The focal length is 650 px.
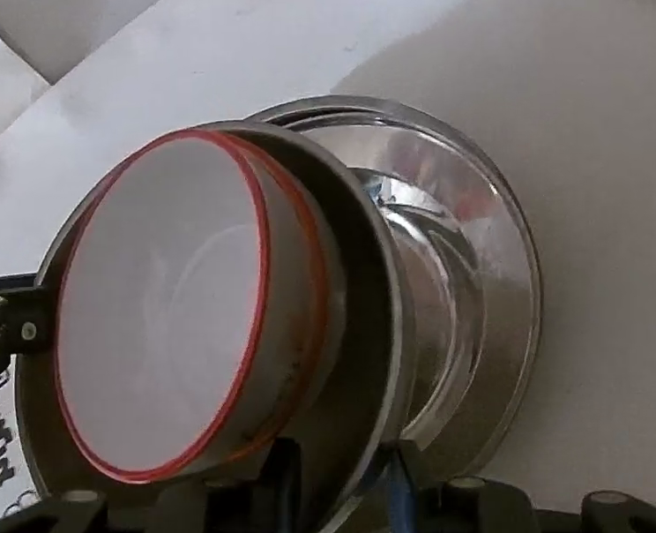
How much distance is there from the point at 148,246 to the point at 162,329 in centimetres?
2.2

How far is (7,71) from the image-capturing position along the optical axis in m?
0.367

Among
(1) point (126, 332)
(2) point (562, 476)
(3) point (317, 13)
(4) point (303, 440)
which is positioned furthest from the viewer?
(3) point (317, 13)

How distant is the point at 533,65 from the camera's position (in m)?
0.267

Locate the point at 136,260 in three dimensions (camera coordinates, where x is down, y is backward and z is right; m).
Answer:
(-0.002, -0.168, -0.051)

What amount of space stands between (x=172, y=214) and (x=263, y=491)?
0.087 meters

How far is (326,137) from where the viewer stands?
0.810 ft

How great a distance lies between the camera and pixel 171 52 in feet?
1.169

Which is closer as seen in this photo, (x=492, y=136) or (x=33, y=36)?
(x=492, y=136)

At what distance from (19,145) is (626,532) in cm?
40.3

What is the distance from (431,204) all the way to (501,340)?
2.10 inches

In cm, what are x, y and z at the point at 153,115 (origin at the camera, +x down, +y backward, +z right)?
(-8.3, -34.1, -9.5)

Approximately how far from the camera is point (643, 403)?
199mm

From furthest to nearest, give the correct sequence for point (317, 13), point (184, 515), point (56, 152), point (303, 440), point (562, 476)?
point (56, 152)
point (317, 13)
point (562, 476)
point (303, 440)
point (184, 515)

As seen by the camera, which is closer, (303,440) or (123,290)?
(303,440)

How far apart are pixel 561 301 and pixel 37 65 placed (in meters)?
0.345

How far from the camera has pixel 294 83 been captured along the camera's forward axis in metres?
0.312

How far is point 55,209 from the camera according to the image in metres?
0.343

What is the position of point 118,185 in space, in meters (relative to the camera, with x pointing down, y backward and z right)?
(-0.022, -0.165, -0.055)

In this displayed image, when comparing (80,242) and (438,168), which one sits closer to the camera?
(80,242)

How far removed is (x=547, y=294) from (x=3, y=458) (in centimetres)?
26.6

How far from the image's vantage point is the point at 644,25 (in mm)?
251

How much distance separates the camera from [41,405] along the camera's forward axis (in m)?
0.165
